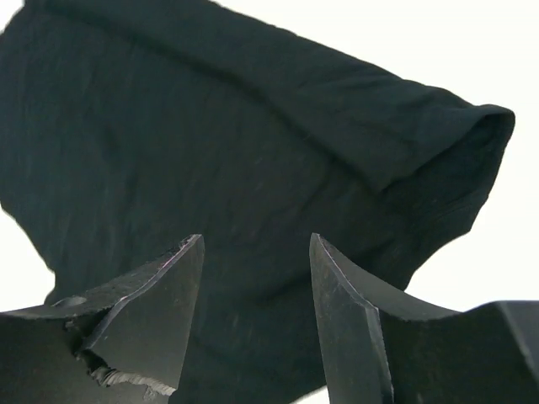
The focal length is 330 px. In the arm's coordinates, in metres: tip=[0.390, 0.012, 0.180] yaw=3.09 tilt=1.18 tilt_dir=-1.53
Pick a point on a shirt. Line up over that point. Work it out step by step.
Shirt: at (210, 127)
Going straight down, the gripper lands at: (302, 274)
Error right in the picture ≈ -0.098 m
Error up in the picture ≈ 0.160 m
Picture right, in the arm's axes = (cos(yaw), sin(yaw)) = (cos(3.09), sin(3.09)) = (-0.999, 0.052)
Picture up, in the arm's axes = (-sin(yaw), cos(yaw)) = (-0.052, -0.999)
Move = error right × picture right + error up × picture up = -0.098 × (-0.999, 0.052) + 0.160 × (-0.052, -0.999) = (0.090, -0.165) m
Goal = tip + move = (0.390, 0.012) + (0.090, -0.165) = (0.480, -0.153) m
Length of the move = √(0.090² + (-0.165)²) = 0.188 m
Lined up before the move (within 0.02 m)? 0.188 ≥ 0.02, so no
